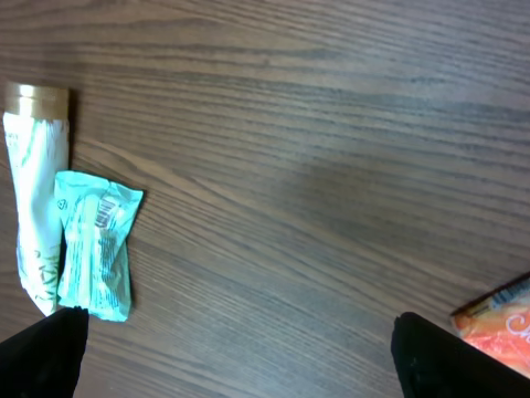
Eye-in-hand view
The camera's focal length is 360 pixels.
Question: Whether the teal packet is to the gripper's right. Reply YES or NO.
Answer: NO

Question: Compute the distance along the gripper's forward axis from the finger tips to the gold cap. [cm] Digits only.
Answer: 21.6

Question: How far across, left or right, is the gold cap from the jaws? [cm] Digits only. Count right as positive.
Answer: -16.2

